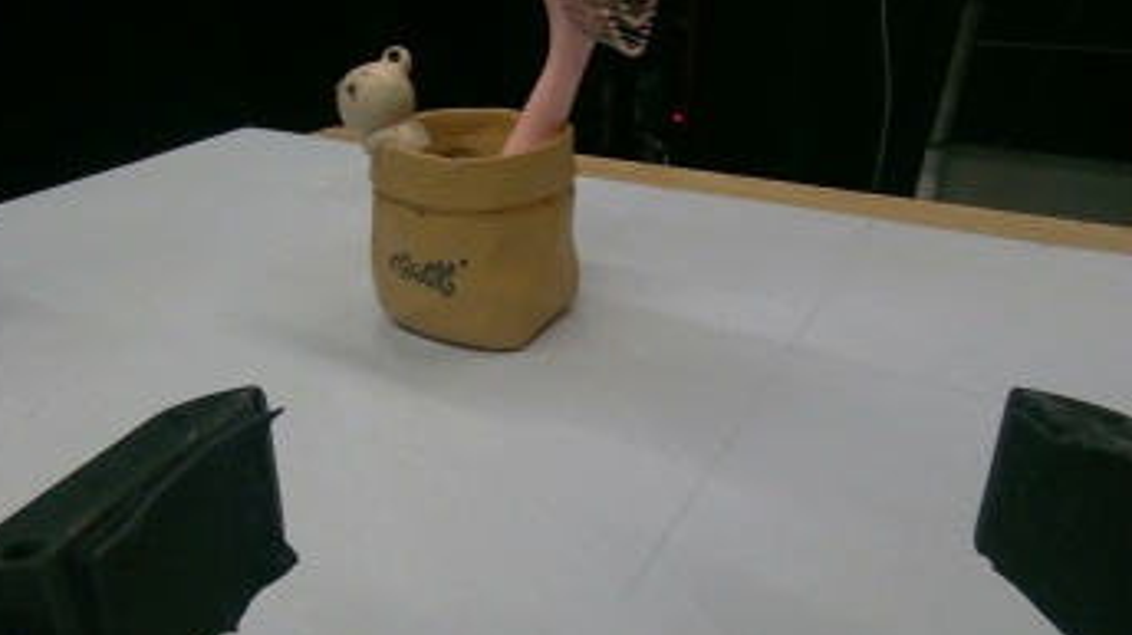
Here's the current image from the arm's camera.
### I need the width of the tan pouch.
7.6 centimetres.

